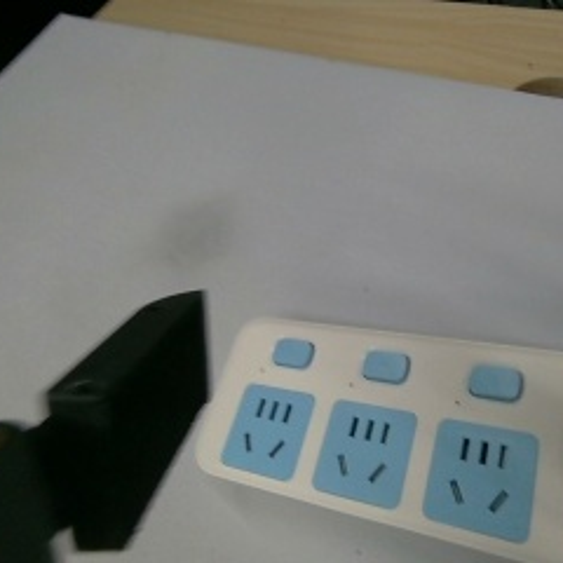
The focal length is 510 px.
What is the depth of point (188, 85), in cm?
40.3
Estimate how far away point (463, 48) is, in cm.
34.6
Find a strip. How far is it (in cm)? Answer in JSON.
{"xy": [416, 442], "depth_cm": 18.1}
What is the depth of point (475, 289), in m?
0.23
